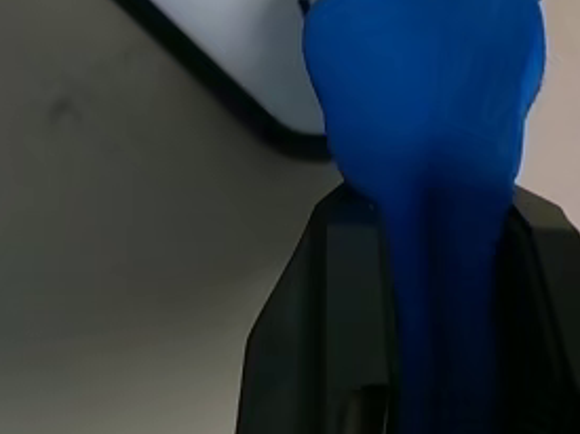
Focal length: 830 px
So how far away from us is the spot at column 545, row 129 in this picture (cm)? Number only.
16.2
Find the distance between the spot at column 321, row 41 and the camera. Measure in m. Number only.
0.120
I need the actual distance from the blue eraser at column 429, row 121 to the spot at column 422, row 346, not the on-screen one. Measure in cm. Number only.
3.2
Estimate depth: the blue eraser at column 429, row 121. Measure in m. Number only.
0.119
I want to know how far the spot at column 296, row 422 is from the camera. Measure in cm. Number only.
8.6
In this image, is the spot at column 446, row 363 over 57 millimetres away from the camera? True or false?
true
